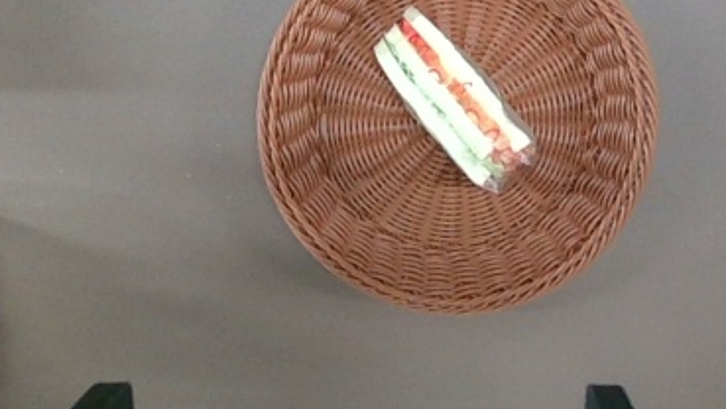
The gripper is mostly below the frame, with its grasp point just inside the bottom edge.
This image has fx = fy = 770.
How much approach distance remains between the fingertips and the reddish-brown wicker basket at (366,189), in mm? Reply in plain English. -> Ignoring sideways offset, the reddish-brown wicker basket at (366,189) is ahead of the fingertips along the gripper's pointing direction by 446 mm.
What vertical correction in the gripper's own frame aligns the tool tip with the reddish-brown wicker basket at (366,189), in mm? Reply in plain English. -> In the tool frame, the vertical correction needed to align with the reddish-brown wicker basket at (366,189) is 52 mm down.
